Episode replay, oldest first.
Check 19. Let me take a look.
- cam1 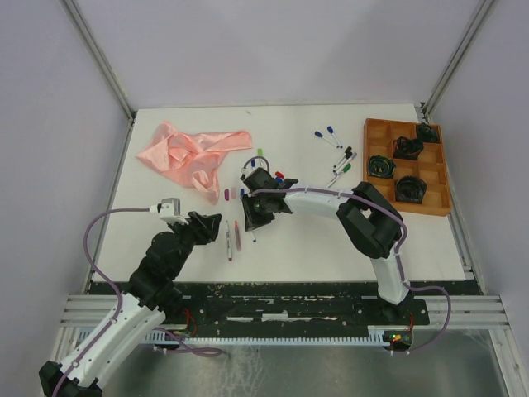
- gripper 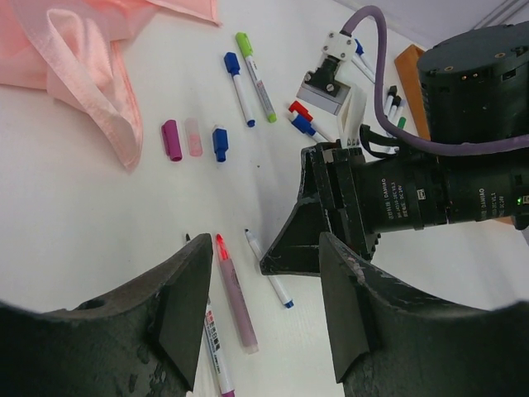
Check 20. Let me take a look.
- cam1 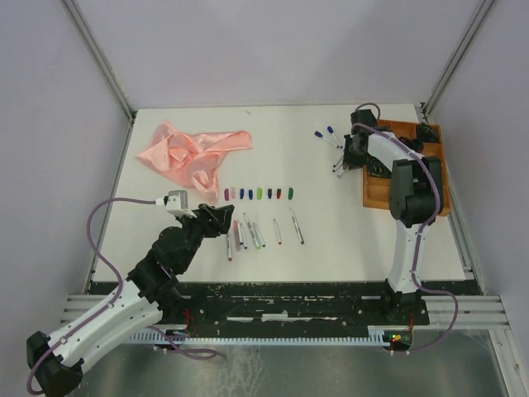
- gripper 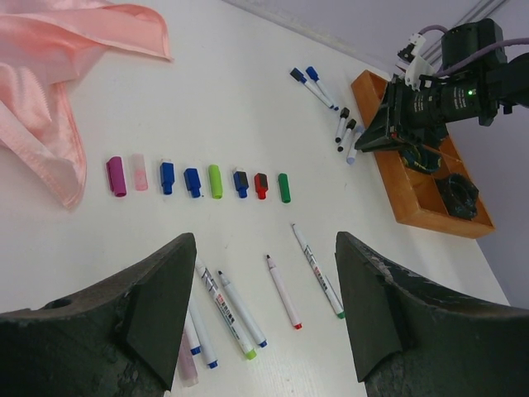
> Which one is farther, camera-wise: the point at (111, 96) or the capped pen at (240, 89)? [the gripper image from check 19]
capped pen at (240, 89)
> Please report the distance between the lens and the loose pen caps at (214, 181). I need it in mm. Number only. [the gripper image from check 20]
379
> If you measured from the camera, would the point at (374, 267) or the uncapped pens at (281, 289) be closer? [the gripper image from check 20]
point at (374, 267)
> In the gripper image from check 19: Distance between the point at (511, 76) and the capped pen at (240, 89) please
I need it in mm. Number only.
288
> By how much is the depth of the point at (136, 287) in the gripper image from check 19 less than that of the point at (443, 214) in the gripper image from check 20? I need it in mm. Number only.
497
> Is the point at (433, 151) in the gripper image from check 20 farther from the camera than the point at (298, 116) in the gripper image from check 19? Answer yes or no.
yes
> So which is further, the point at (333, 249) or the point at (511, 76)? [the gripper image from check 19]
point at (511, 76)
